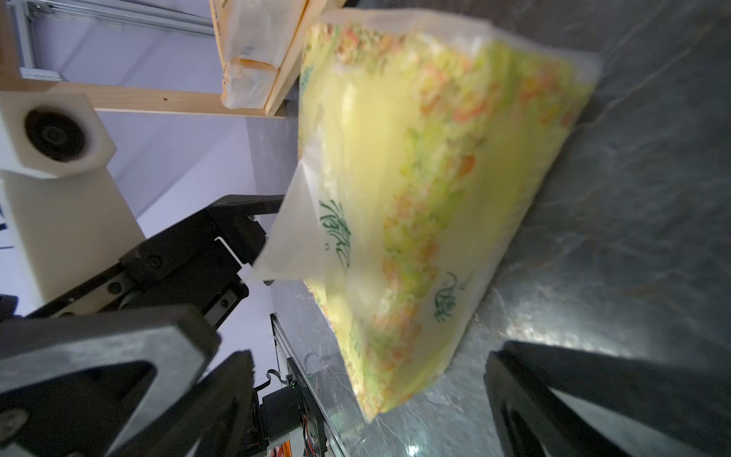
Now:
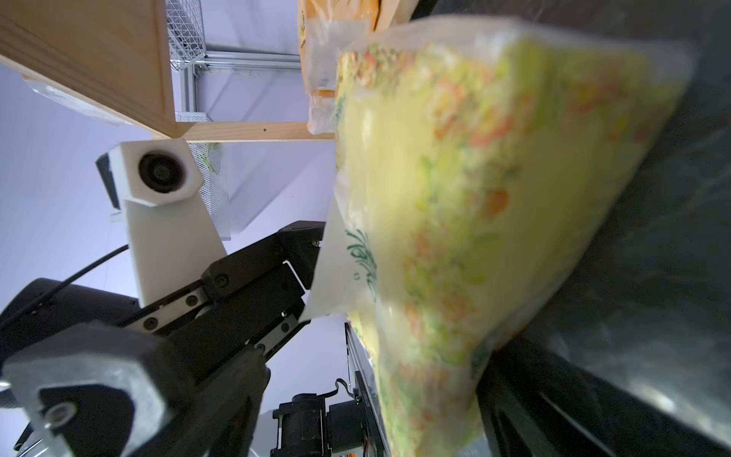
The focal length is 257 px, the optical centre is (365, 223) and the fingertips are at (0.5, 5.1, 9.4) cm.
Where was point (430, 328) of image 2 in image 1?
[407, 275]
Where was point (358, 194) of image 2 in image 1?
[334, 165]
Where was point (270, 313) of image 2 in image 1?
[208, 292]
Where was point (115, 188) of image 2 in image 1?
out of view
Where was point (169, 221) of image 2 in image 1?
[69, 198]
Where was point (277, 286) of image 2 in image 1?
[212, 264]
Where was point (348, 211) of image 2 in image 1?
[322, 182]
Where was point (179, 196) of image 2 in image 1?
[86, 166]
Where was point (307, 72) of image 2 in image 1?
[230, 36]
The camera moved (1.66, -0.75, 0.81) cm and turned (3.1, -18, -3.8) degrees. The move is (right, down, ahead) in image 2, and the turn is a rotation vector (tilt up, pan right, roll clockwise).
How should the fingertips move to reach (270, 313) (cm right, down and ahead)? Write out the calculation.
Same point in image 1: (208, 292)
Lens distortion: small
Corrected for the turn = (208, 292) rotated by (-3.1, 18, 3.8) degrees = (298, 291)
Shift in x = 298 - 270 = 28 px
Pixels from centre = 298 - 365 = -67 px
Depth = (focal length × move right - pixels from centre × move ahead) / shift = (257 × 1.66 - (-67) × 0.81) / 28 = (426.62 - (-54.27)) / 28 = 480.89 / 28 = 17.2 cm
Right of the camera ≈ -6.4 cm
Down from the camera ≈ 5.7 cm
Offset = (right, down, depth) - fingertips = (-6.4, 5.7, 17.2) - (0.5, 5.1, 9.4) = (-6.9, 0.6, 7.8) cm
Between the fingers? no
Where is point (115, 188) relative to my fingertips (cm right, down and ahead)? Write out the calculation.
Same point in image 1: out of view, so can't triangulate
Depth by eye ≈ 12.3 cm
Right of the camera = (x - centre x) × depth / focal length = (115 - 365) × 12.3 / 257 = -12.0 cm
Down from the camera = (y - centre y) × depth / focal length = (188 - 223) × 12.3 / 257 = -1.7 cm
Offset = (right, down, depth) - fingertips = (-12.0, -1.7, 12.3) - (0.5, 5.1, 9.4) = (-12.5, -6.8, 2.9) cm
Between the fingers? no
